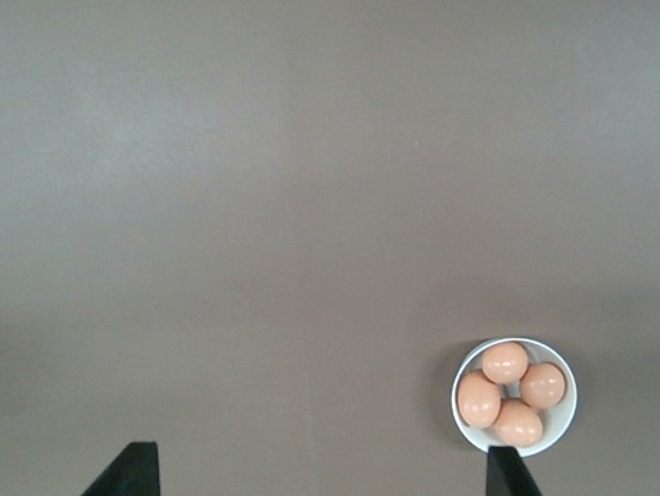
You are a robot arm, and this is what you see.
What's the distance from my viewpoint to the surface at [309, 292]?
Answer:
57.0 centimeters
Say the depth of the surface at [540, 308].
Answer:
54.8 centimeters
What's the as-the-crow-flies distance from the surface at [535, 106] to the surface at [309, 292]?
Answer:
28.6 centimeters
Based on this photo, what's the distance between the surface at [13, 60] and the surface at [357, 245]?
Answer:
38.6 centimeters
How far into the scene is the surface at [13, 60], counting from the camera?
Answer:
57.0 centimeters
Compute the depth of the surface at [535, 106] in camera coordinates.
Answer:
52.6 centimeters
